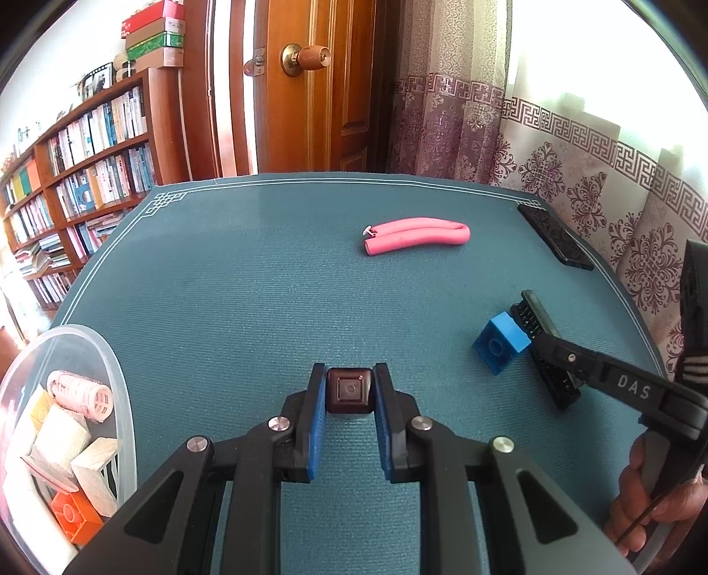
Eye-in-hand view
### Depth to point 398,403, please. Tell me briefly.
The camera is separated from point 398,403 by 3.6 inches.

### depth from camera for point 493,223
Tell me briefly.
Point 493,223 lies at roughly 13.1 inches from the camera.

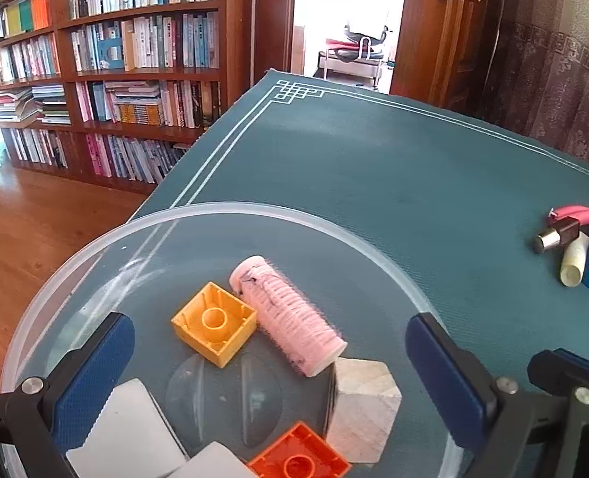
### Depth to point 225,459, please. Tell me briefly.
The camera is separated from point 225,459 by 4.1 inches.

### depth from camera for point 64,326
Tell me briefly.
Point 64,326 lies at roughly 5.8 inches from the camera.

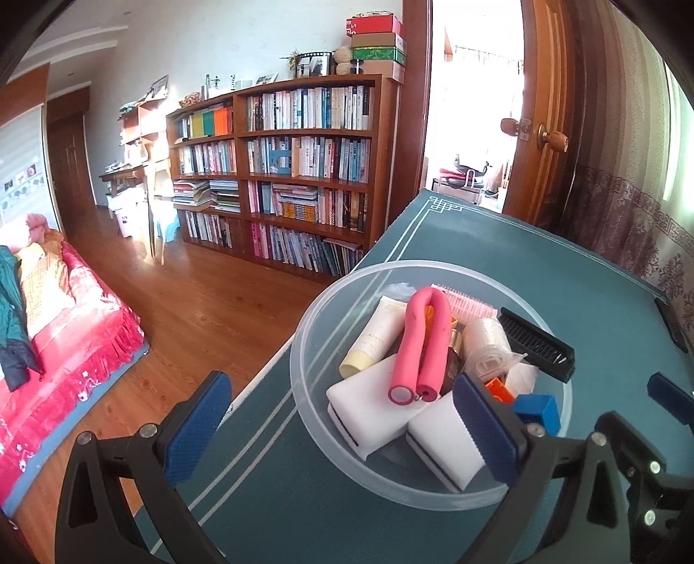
### Depth to point 209,103, please. Tell me briefly.
The camera is separated from point 209,103 by 45.2 inches.

### depth from camera for point 269,192
Tell me briefly.
Point 269,192 lies at roughly 54.4 inches from the camera.

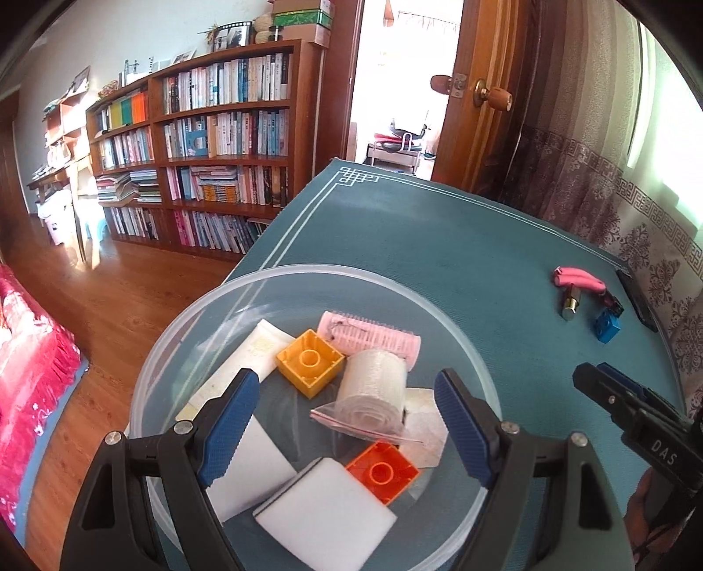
### Depth to point 117,359, please. Tell me briefly.
The camera is separated from point 117,359 by 33.4 inches.

### depth from camera for point 487,149
Tell me briefly.
Point 487,149 lies at roughly 23.5 inches from the camera.

